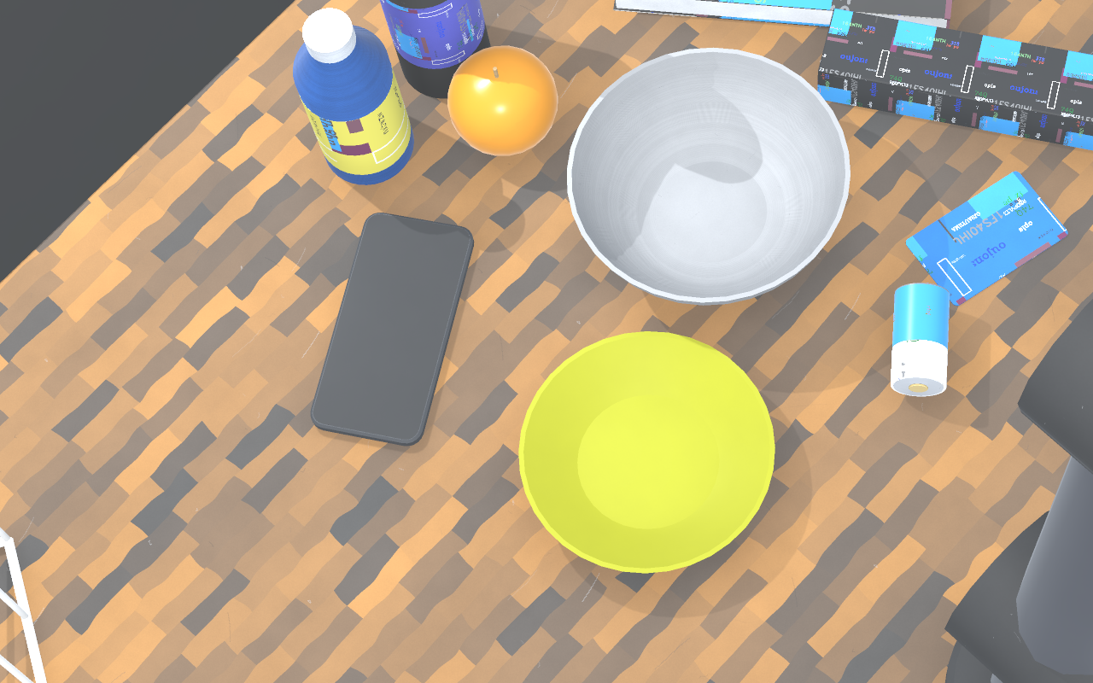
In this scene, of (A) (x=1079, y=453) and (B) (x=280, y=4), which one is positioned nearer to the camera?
(A) (x=1079, y=453)

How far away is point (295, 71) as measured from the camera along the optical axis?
1458mm

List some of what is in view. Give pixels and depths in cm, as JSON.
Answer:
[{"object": "bottle", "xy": [352, 99], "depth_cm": 144.5}, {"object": "battery", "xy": [920, 340], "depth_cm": 143.0}]

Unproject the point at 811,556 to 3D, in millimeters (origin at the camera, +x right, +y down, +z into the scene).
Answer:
(156, 127, 1421)

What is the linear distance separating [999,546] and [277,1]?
3.114 ft

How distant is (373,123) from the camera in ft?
4.837

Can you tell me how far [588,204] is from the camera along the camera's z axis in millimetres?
1481

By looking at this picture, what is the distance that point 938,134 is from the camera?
4.977 feet

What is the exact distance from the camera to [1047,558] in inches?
43.94

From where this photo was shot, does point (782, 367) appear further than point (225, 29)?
No

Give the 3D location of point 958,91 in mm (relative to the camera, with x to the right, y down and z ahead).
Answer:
(254, -154, 1484)

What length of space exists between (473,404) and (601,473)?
0.305ft

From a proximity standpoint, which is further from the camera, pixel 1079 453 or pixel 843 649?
pixel 843 649

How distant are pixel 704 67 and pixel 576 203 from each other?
12.3 centimetres

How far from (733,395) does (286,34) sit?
1.301 ft

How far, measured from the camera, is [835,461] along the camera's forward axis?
1.442m

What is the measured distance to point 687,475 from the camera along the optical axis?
144.3 cm

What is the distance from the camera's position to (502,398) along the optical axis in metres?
1.478
